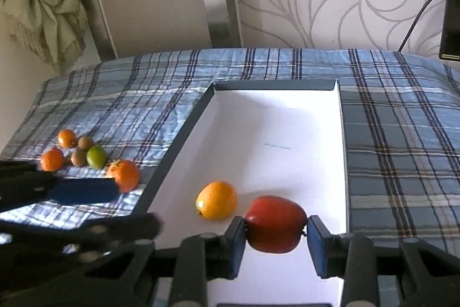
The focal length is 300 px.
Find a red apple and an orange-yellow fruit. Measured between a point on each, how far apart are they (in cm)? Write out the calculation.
Red apple: pixel (276, 224), depth ≈ 13.5 cm
Orange-yellow fruit: pixel (217, 200), depth ≈ 24.9 cm
Difference in the image plane ≈ 5.0 cm
Depth difference = 24.9 − 13.5 = 11.4 cm
Distance = √(difference in the image plane² + depth difference²) = √(5.0² + 11.4²) = 12.4 cm
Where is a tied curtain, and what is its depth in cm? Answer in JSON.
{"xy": [42, 1], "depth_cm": 48.4}
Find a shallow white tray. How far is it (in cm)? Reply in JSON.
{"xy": [282, 113], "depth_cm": 39.0}
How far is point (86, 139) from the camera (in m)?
0.38
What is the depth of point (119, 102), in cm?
48.4
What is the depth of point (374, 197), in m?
0.27
